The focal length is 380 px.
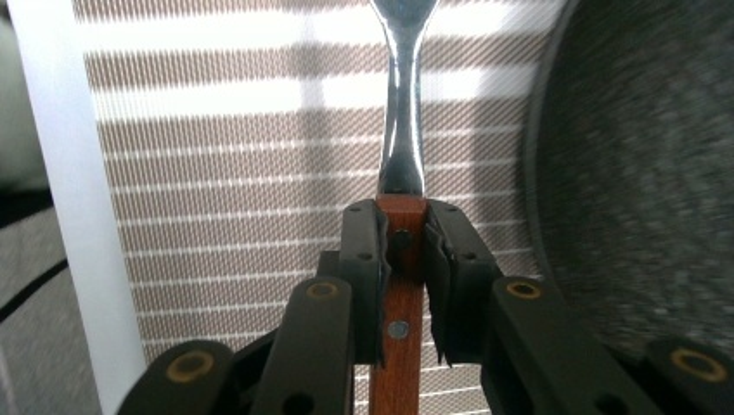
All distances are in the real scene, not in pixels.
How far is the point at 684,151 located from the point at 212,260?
7.60 inches

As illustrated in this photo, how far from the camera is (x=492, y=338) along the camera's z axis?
71 mm

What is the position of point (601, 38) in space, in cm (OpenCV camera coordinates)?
(8.0, -5.8, 12.7)

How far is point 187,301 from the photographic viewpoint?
157 millimetres

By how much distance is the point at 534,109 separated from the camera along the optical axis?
0.410 feet

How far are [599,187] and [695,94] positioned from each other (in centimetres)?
4.9

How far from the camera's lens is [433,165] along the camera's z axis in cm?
15.0

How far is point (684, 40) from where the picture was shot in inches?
5.30

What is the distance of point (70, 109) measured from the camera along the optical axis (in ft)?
0.45

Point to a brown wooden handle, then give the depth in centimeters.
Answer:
[399,286], 9.6 centimeters

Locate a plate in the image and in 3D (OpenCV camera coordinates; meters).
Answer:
[643,173], at (0.109, -0.013, 0.146)

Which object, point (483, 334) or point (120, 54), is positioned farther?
point (120, 54)

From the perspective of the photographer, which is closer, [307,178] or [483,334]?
[483,334]

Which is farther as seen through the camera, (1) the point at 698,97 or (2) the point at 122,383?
(2) the point at 122,383

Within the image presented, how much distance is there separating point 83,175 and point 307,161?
0.279 ft

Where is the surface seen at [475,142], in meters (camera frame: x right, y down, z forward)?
(0.043, -0.026, 0.149)

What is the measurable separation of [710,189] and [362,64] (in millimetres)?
148

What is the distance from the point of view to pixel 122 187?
0.473 ft

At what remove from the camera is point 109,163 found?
14.2 centimetres
